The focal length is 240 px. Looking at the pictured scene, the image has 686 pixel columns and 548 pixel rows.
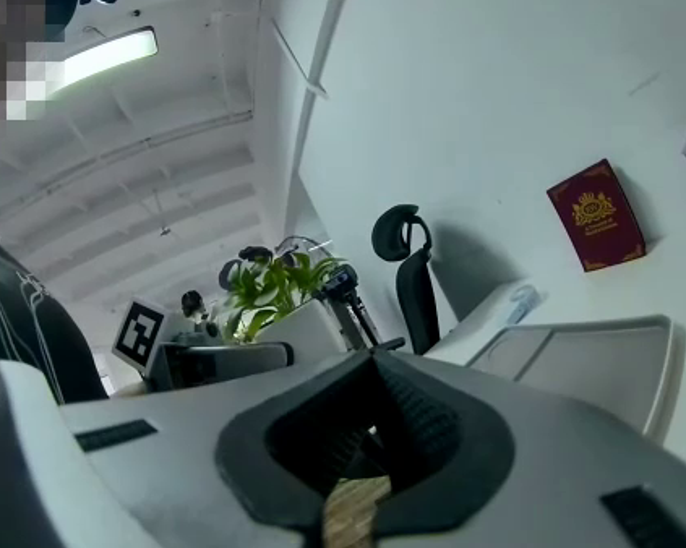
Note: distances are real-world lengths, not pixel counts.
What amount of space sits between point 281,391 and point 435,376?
57 millimetres

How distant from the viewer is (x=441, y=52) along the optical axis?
48.8cm

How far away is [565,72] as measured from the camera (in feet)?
0.89

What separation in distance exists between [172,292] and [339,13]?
626.3 cm

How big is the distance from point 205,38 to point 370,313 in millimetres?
2816

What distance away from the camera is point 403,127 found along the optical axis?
78.5 cm

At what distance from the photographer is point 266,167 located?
287.1cm

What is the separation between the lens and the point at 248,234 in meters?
5.07

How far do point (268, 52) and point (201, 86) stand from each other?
3.615 ft

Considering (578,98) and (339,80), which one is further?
(339,80)

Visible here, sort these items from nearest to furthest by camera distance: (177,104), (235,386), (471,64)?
(235,386) < (471,64) < (177,104)

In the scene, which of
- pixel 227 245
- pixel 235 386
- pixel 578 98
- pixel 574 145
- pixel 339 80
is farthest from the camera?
pixel 227 245

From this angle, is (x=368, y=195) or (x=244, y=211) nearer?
(x=368, y=195)

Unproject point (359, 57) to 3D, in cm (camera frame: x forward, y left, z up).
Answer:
(77.8, -4.1, 89.7)

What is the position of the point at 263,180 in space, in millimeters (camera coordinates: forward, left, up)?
(3370, 1194, 1320)

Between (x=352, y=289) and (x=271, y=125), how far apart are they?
1.75 meters

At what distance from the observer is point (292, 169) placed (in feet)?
6.67

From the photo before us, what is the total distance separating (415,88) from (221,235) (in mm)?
4836

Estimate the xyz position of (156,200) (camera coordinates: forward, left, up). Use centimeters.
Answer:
(327.1, 291.1, 99.5)

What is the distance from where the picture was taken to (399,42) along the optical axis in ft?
1.91

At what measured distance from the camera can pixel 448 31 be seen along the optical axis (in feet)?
1.41

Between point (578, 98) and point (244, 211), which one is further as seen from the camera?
point (244, 211)

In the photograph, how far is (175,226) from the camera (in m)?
3.88
